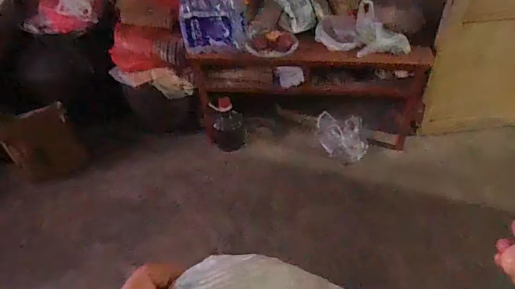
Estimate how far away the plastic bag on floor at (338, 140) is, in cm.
185.7
